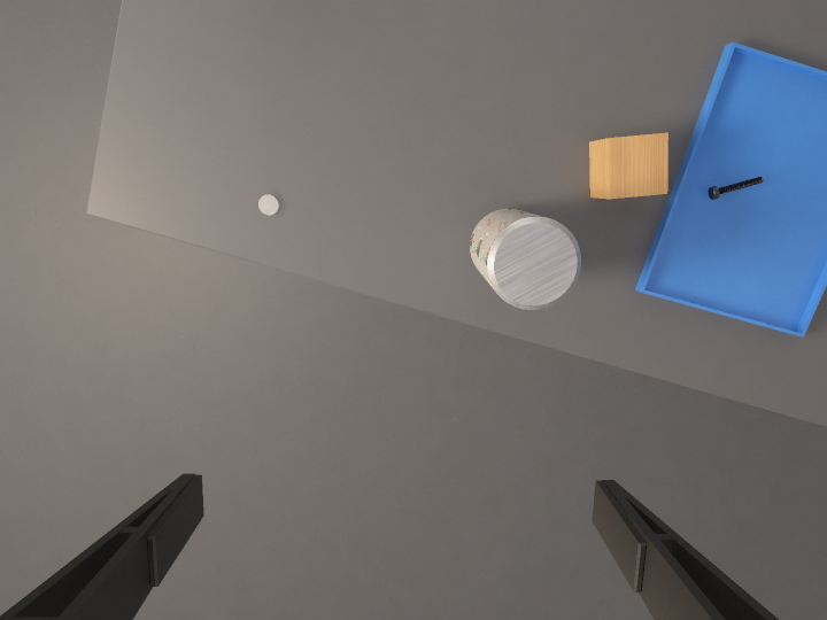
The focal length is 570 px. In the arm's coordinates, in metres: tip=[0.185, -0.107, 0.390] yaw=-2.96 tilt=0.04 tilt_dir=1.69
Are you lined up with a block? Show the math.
Block: pixel (628, 165)
Going straight down, the gripper lands at: (405, 271)
Gap right in the image ≈ 0.176 m
Gap up in the image ≈ 0.096 m
Image right, in the arm's axes = (cos(yaw), sin(yaw)) = (cos(-2.96), sin(-2.96)) = (-0.984, -0.181)
Image up, in the arm's axes = (-sin(yaw), cos(yaw)) = (0.181, -0.984)
Move = gap right × image right + gap up × image up = 0.176 × (-0.984, -0.181) + 0.096 × (0.181, -0.984) = (-0.156, -0.126) m
Target = tip + move = (0.185, -0.107) + (-0.156, -0.126) = (0.029, -0.233) m
Length of the move = √((-0.156)² + (-0.126)²) = 0.201 m
Lined up (within 0.02 m)? 0.201 ≥ 0.02, so no
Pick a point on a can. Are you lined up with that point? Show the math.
Can: pixel (526, 257)
Going straight down, the gripper lands at: (405, 271)
Gap right in the image ≈ 0.084 m
Gap up in the image ≈ 0.030 m
Image right, in the arm's axes = (cos(yaw), sin(yaw)) = (cos(-2.96), sin(-2.96)) = (-0.984, -0.181)
Image up, in the arm's axes = (-sin(yaw), cos(yaw)) = (0.181, -0.984)
Move = gap right × image right + gap up × image up = 0.084 × (-0.984, -0.181) + 0.030 × (0.181, -0.984) = (-0.077, -0.045) m
Target = tip + move = (0.185, -0.107) + (-0.077, -0.045) = (0.108, -0.152) m
Length of the move = √((-0.077)² + (-0.045)²) = 0.089 m
Lined up (within 0.02 m)? 0.089 ≥ 0.02, so no
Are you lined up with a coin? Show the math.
Coin: pixel (269, 204)
Going straight down, the gripper lands at: (405, 271)
Gap right in the image ≈ -0.121 m
Gap up in the image ≈ 0.057 m
Image right, in the arm's axes = (cos(yaw), sin(yaw)) = (cos(-2.96), sin(-2.96)) = (-0.984, -0.181)
Image up, in the arm's axes = (-sin(yaw), cos(yaw)) = (0.181, -0.984)
Move = gap right × image right + gap up × image up = -0.121 × (-0.984, -0.181) + 0.057 × (0.181, -0.984) = (0.129, -0.034) m
Target = tip + move = (0.185, -0.107) + (0.129, -0.034) = (0.314, -0.141) m
Length of the move = √(0.129² + (-0.034)²) = 0.133 m
Lined up (within 0.02 m)? 0.133 ≥ 0.02, so no
